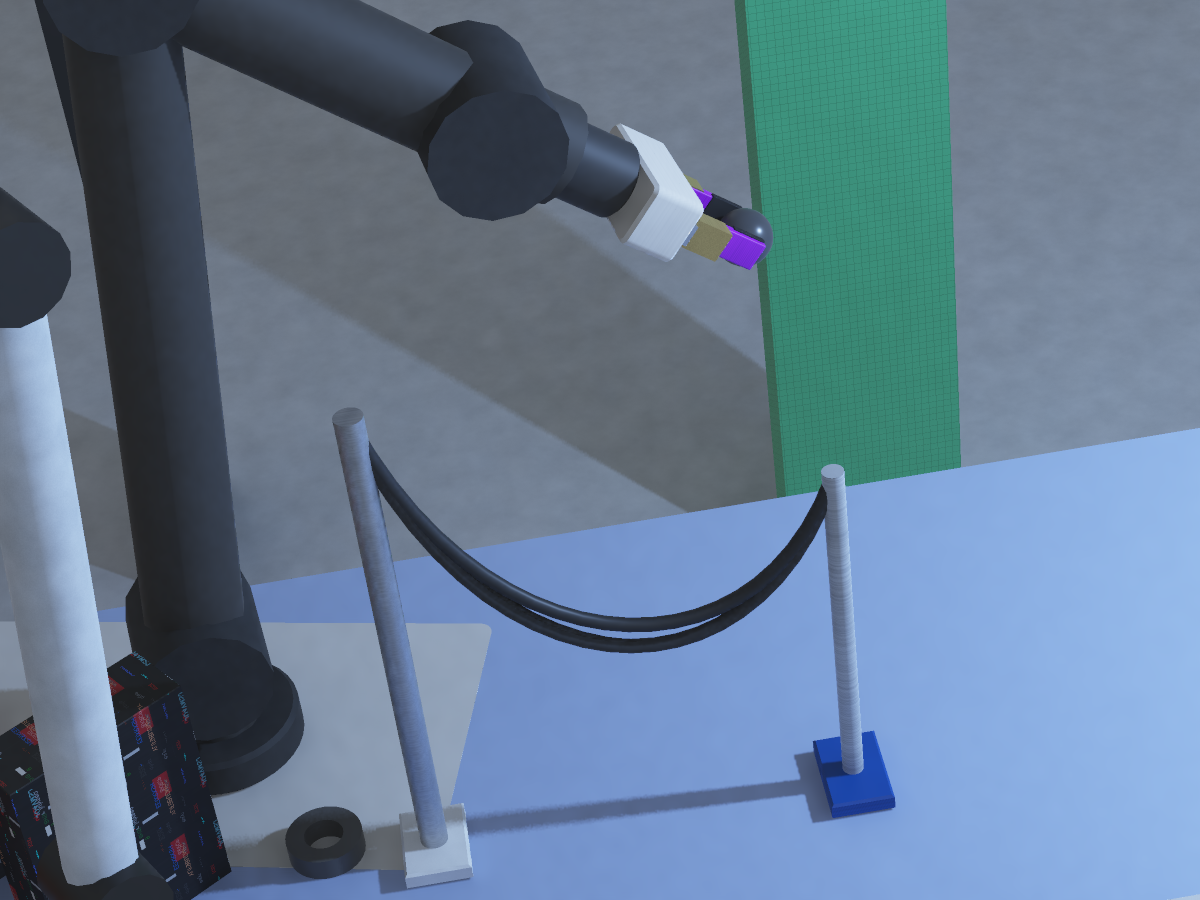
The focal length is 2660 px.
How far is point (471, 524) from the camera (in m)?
3.781
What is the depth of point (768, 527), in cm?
241.5
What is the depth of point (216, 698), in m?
2.164
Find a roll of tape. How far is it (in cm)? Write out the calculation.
Pixel: (329, 856)
Edges: (288, 852), (363, 833)
Apparent span = √((363 - 288)² + (852 - 833)²) = 77 px
True span ≈ 6.1 cm
Depth = focal length · true span / apparent span = 2660 · 6.1 / 77 = 210.7 cm
